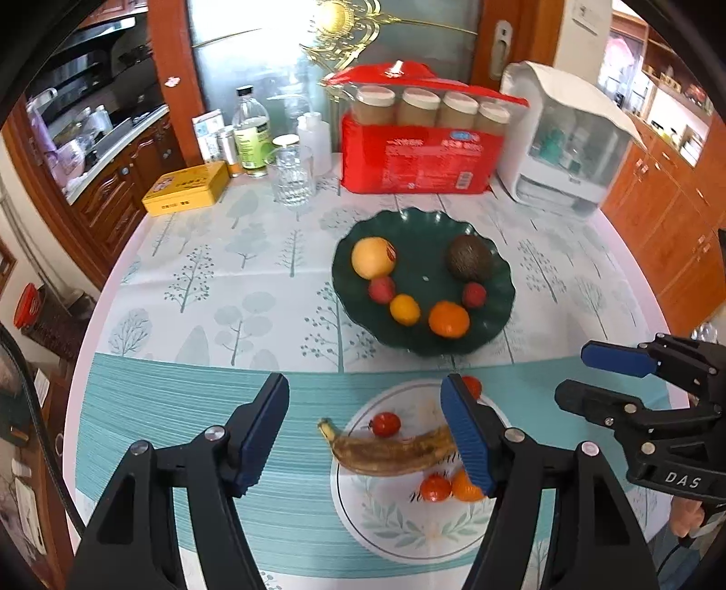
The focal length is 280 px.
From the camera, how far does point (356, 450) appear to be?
228 millimetres

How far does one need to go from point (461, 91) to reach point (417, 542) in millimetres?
579

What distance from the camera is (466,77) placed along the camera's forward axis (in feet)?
1.41

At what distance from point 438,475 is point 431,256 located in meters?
0.28

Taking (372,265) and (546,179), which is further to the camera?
(546,179)

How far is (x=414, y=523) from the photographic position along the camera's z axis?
0.21m

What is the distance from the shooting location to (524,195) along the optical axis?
473 mm

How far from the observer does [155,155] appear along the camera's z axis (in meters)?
1.17

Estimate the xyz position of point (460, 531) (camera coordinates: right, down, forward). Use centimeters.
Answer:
(10.1, 22.7, 20.2)

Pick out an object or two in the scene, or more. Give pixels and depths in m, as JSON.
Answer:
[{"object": "yellow tin", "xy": [186, 189], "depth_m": 0.426}, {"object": "white appliance", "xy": [566, 150], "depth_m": 0.367}, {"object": "white plate", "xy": [408, 531], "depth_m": 0.206}, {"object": "dark green plate", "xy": [421, 223], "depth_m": 0.405}, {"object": "brown banana", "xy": [389, 452], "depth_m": 0.224}, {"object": "avocado", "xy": [468, 258], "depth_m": 0.324}]

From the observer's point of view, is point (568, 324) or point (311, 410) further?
point (568, 324)

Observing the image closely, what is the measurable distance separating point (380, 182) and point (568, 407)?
433 millimetres

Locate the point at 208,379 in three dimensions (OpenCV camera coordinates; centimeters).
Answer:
(-18.0, 8.4, 28.6)

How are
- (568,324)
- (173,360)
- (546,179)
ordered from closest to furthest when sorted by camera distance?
(173,360)
(568,324)
(546,179)

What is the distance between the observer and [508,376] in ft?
0.97

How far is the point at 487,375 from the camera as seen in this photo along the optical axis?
0.973ft

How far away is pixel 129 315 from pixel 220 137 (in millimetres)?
383

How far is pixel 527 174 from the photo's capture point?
16.21 inches
